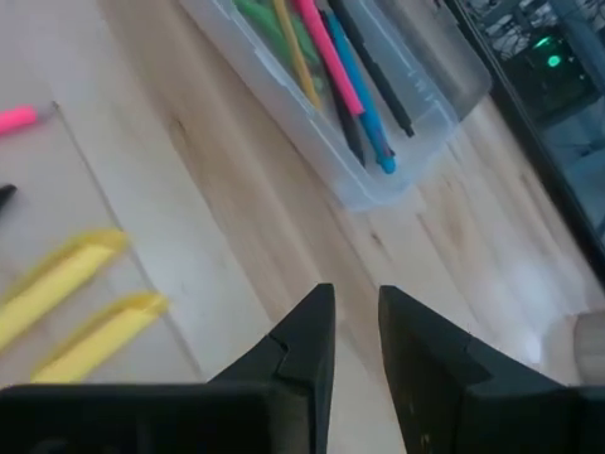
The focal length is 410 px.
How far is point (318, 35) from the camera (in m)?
0.29
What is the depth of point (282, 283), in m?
0.23
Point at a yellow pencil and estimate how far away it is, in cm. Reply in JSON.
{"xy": [299, 62], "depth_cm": 27.0}
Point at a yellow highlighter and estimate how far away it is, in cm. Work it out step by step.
Location: (69, 266)
Opposite edges: (1, 304), (23, 331)
Apparent size = √((23 - 1)² + (331 - 304)²) = 35 px
True size ≈ 1.3 cm
Depth = focal length × true size / apparent size = 410 × 1.3 / 35 = 15.2 cm
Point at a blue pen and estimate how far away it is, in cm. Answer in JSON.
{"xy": [369, 119], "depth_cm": 29.3}
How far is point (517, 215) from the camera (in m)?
0.42
